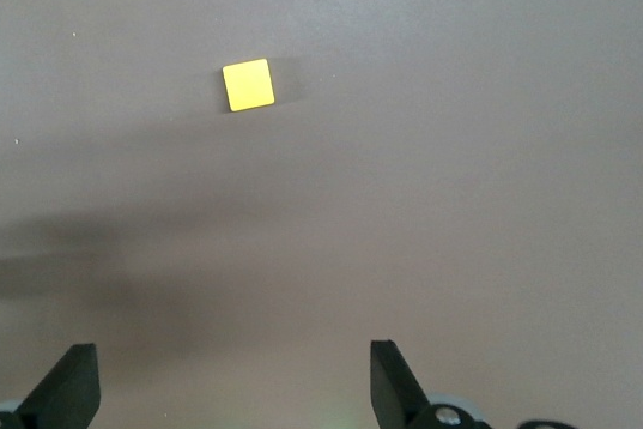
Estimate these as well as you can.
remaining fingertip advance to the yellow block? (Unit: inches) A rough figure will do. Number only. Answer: 15
